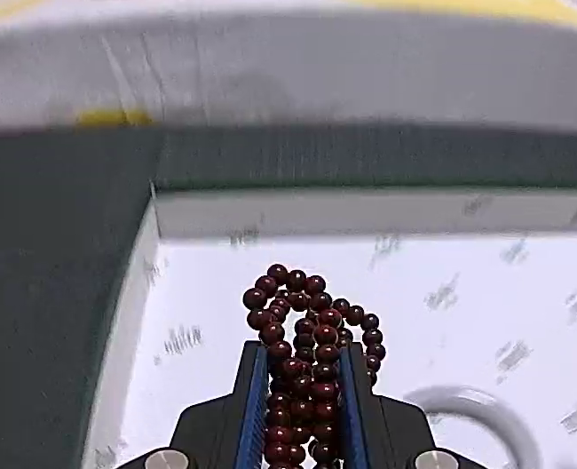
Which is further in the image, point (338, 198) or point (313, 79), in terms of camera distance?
point (313, 79)

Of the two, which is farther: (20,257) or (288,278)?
(20,257)

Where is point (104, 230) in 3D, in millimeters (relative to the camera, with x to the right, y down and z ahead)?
(-107, -2, 305)

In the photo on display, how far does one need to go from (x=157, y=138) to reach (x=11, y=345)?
0.24m

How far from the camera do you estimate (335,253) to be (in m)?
0.29

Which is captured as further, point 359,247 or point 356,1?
point 356,1

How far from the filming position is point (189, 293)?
26.4 cm

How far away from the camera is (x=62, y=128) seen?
454 mm

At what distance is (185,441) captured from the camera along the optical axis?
0.09 metres

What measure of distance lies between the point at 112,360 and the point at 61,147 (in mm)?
270

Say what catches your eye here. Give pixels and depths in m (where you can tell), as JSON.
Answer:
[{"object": "white bangle", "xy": [517, 433]}, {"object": "shallow white-lined tray", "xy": [481, 220], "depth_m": 0.293}, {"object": "dark red bead strand", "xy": [304, 416]}]

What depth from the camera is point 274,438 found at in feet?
0.36

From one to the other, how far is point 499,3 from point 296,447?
0.48m

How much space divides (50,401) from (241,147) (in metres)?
0.25

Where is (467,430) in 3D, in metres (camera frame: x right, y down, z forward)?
(0.071, 0.078, 0.201)

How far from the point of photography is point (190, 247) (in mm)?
289

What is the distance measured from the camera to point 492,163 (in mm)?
395

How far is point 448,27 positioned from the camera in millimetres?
430
